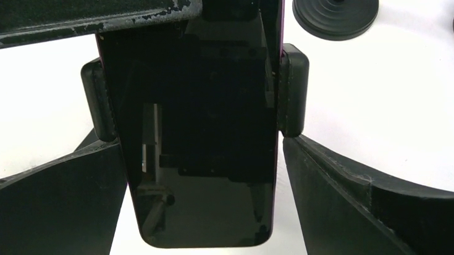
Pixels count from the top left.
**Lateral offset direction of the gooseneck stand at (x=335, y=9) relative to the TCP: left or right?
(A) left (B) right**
B

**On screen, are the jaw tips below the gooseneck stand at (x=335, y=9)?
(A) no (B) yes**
B

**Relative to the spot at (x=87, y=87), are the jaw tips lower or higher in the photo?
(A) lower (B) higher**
A

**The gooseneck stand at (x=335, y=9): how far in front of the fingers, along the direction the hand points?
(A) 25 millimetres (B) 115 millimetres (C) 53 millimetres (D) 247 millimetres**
D

